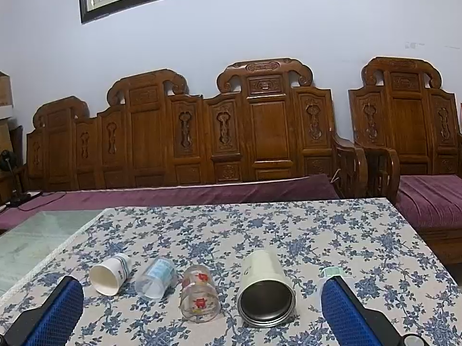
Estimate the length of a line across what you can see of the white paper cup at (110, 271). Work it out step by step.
Real span ~ 6.3 cm
Edge pixels: (104, 260), (119, 288)
Span in pixels = sqrt((119 - 104)**2 + (288 - 260)**2) = 32 px
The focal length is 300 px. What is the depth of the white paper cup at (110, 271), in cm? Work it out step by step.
Distance from the camera = focal length * real span / span in pixels = 300 * 6.3 / 32 = 59.1 cm
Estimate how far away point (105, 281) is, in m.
0.560
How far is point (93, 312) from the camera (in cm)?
51.1
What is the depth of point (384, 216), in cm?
71.8
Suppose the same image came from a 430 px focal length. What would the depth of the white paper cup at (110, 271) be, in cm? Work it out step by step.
Distance from the camera = focal length * real span / span in pixels = 430 * 6.3 / 32 = 84.7 cm
